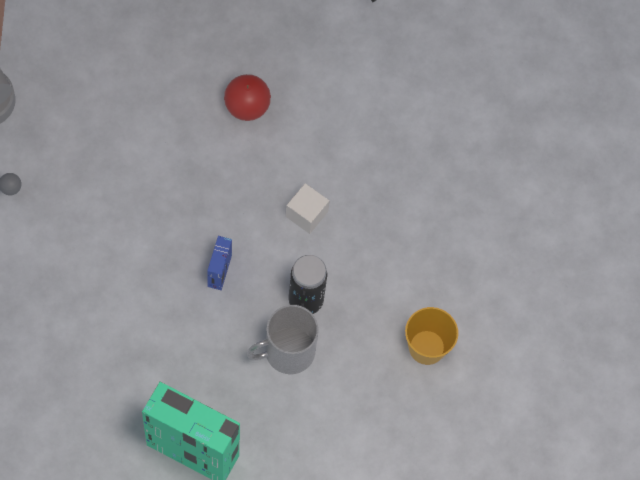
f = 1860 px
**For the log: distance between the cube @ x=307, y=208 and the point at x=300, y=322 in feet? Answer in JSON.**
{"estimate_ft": 0.7}

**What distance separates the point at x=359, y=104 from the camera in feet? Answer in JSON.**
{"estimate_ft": 11.1}

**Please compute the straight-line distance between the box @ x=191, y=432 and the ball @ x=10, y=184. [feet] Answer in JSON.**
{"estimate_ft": 2.0}

